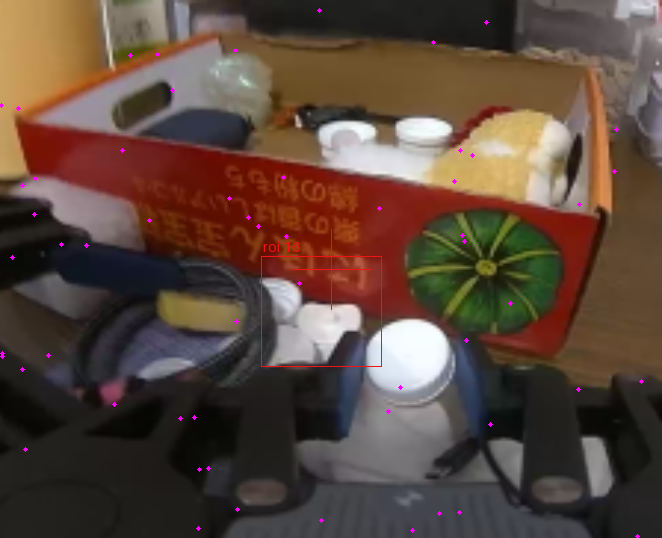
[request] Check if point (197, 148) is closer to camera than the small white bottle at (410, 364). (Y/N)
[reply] N
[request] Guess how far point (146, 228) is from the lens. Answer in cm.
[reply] ~24.4 cm
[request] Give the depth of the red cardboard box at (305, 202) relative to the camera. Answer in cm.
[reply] ~19.0 cm
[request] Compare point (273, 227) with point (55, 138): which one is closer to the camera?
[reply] Point (273, 227)
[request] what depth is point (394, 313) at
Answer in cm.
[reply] ~20.5 cm
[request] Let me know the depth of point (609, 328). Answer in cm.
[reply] ~19.7 cm
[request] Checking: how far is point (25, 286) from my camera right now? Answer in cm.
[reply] ~22.6 cm
